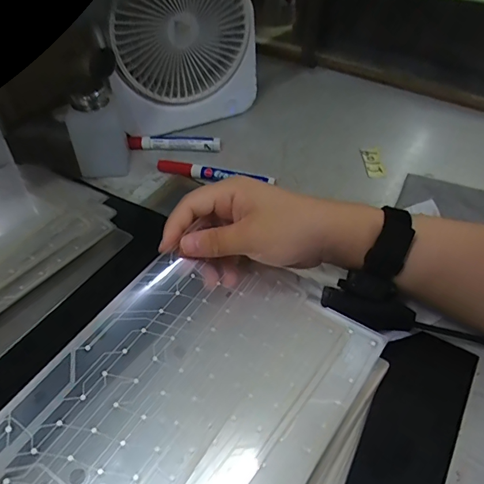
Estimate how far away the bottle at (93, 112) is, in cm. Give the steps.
Edges: (96, 49), (117, 176)
Real size ≈ 14.3 cm
Apparent size = sqrt((117 - 96)^2 + (176 - 49)^2) = 129 px
Focal length ≈ 420 px
Depth = focal length * real size / apparent size = 420 * 14.3 / 129 = 46.6 cm
